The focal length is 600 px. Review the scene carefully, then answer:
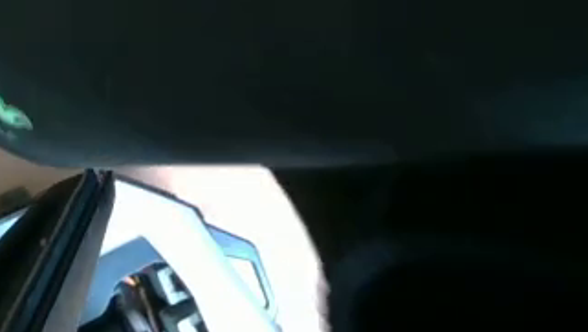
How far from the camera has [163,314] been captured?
0.941 meters

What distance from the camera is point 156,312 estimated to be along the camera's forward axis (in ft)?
3.108

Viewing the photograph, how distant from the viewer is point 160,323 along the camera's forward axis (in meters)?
0.946

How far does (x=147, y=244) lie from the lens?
2.774ft

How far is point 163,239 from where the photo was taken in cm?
85.9

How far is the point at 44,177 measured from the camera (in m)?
0.999

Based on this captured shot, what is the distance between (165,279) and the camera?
0.940 m

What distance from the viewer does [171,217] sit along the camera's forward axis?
868mm

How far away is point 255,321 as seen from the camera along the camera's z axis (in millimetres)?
959
